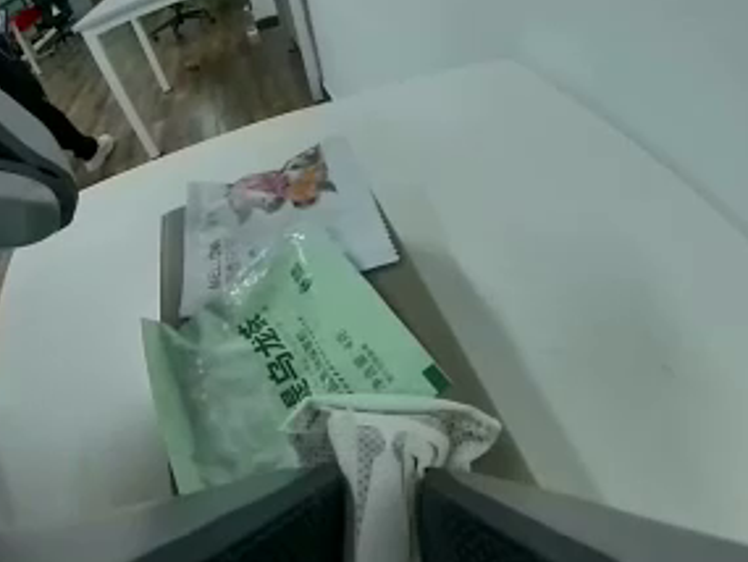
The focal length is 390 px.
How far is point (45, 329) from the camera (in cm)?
25.6
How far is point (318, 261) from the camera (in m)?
0.158
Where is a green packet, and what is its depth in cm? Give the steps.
Pixel: (297, 326)
Endpoints: (157, 414), (383, 303)
Apparent size = sqrt((383 - 157)^2 + (414 - 303)^2) = 252 px
True size: about 9.2 cm
Depth = focal length * true size / apparent size = 390 * 9.2 / 252 = 14.2 cm
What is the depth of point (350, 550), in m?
0.099
